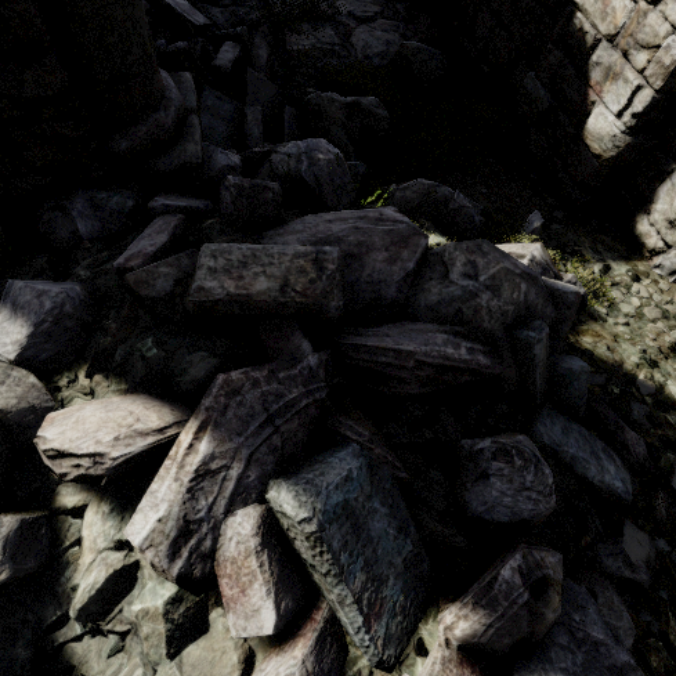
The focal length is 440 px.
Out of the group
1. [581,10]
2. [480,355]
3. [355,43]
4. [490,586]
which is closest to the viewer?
[490,586]

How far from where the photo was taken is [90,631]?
66.6 inches

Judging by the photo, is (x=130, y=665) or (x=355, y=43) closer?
(x=130, y=665)

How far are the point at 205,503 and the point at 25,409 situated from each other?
0.82 meters

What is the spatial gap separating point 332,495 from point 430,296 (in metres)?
1.15

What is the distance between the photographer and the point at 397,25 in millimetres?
5940

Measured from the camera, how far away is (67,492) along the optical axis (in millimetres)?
1793

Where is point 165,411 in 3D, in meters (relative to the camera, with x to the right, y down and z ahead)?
(-0.63, 0.26, 1.70)

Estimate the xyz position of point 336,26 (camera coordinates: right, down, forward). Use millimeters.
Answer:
(-16, -4287, 5701)

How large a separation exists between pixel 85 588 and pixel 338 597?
0.88 metres

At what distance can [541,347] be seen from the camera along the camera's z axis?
7.21ft

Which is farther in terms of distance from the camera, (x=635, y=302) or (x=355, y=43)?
(x=355, y=43)

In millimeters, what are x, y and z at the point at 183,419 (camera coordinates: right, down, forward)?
(-564, 289, 1705)

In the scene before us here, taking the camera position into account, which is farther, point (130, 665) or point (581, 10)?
point (581, 10)

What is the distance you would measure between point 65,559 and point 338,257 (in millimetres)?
1527

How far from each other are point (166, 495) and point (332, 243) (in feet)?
4.43

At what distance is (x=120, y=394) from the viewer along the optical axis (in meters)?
1.88

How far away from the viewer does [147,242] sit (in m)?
2.32

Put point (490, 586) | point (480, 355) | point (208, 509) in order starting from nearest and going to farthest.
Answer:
point (490, 586) < point (208, 509) < point (480, 355)

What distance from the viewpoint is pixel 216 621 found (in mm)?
1669

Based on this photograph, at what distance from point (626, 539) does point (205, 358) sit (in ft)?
7.14

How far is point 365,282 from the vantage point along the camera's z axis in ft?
7.45

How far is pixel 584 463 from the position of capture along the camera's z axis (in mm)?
2241
